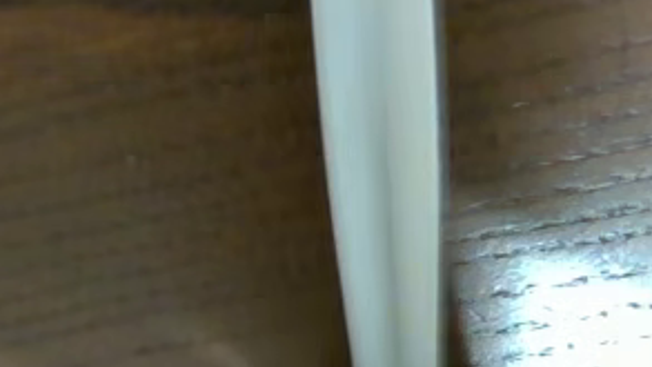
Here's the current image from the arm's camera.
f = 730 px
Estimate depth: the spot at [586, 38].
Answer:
approximately 74 mm
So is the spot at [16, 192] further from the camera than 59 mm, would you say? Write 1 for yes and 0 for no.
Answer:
1
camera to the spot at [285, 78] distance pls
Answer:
approximately 78 mm
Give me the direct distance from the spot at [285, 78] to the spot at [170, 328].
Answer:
approximately 35 mm
